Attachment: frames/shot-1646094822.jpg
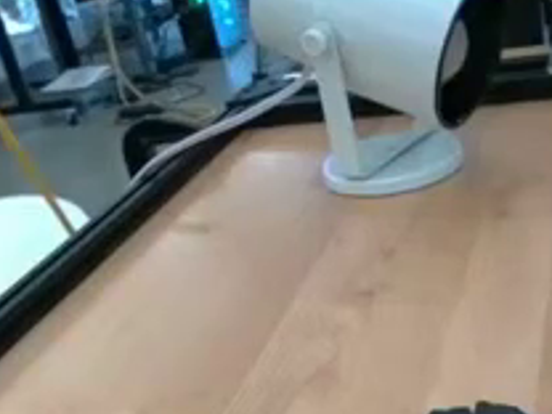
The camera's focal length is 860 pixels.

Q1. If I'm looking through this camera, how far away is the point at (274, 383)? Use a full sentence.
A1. Looking through the camera, the point at (274, 383) is about 422 millimeters away.

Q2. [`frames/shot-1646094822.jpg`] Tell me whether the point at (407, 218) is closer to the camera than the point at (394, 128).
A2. Yes.

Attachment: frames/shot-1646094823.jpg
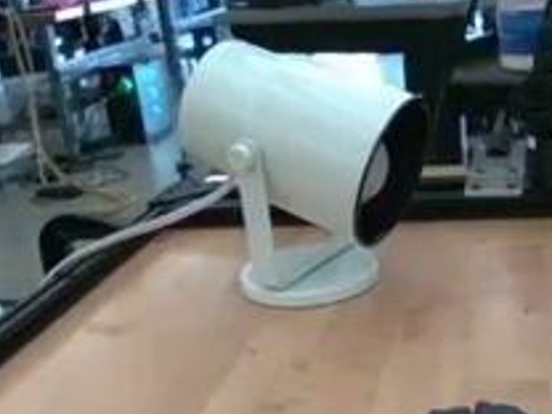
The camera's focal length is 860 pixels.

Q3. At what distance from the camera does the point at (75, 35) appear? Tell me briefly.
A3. The camera depth at the point at (75, 35) is 4723 millimeters.

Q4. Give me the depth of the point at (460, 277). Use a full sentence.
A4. The camera sees the point at (460, 277) at a depth of 632 millimeters.

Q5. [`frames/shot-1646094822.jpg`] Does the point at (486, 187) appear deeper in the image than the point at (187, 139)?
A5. No.

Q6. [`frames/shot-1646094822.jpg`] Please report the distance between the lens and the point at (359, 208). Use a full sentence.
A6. The camera sees the point at (359, 208) at a depth of 597 millimeters.

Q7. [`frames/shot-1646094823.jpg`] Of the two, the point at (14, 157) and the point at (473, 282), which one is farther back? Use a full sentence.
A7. Measured from the camera, the farther of the point at (14, 157) and the point at (473, 282) is the point at (14, 157).

